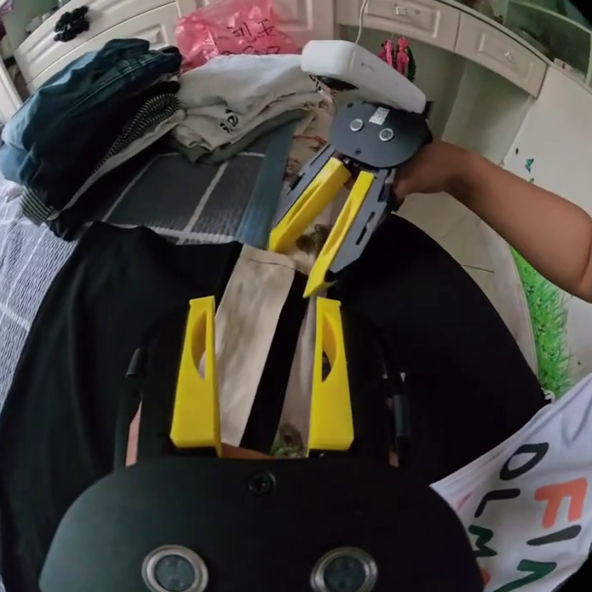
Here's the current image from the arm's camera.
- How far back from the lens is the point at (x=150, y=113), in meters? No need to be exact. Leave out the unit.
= 0.35
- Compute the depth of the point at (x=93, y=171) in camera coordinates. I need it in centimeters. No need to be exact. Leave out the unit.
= 30
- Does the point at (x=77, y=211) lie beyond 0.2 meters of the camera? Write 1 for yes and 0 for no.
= 1
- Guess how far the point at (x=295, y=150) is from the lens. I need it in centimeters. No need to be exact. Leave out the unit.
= 47
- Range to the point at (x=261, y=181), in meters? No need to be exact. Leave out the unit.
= 0.40
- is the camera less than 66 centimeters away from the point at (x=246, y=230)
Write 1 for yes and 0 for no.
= 1
